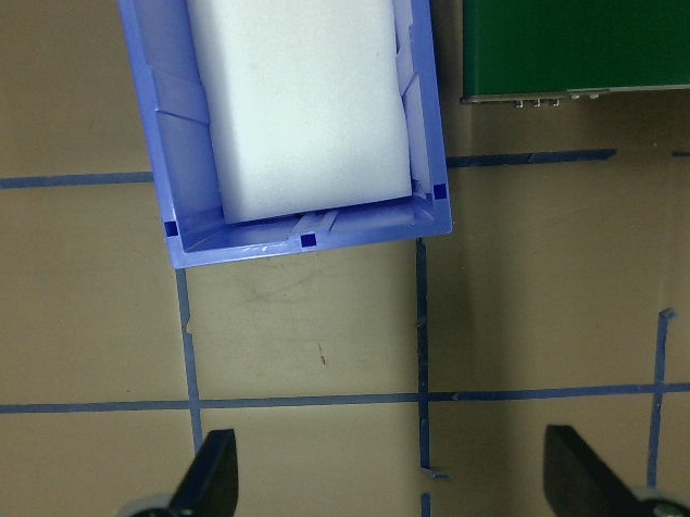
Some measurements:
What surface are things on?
They are on a brown, cardboard-like surface marked with a grid of blue tape.

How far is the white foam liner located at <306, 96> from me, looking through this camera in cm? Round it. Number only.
44

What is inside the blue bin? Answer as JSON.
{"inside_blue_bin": "white foam block"}

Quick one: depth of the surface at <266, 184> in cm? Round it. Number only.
45

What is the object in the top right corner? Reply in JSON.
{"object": "green box-like item with a metallic edge"}

